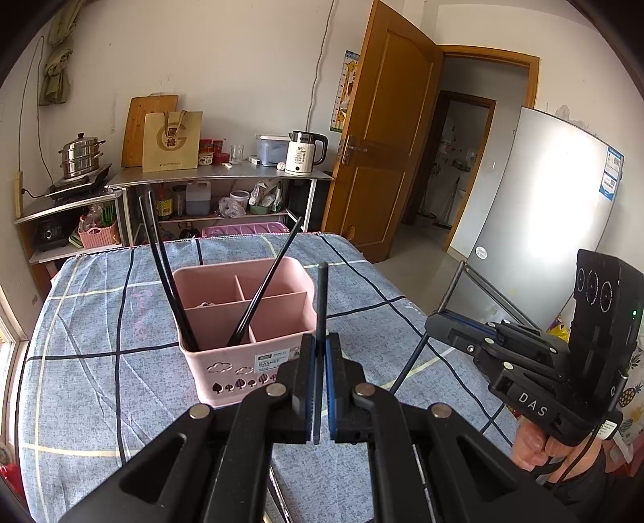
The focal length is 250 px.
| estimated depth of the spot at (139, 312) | 13 in |
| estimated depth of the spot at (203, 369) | 8 in |
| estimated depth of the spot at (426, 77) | 47 in |
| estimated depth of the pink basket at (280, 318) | 11 in |
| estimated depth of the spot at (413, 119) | 54 in |
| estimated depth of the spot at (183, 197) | 50 in |
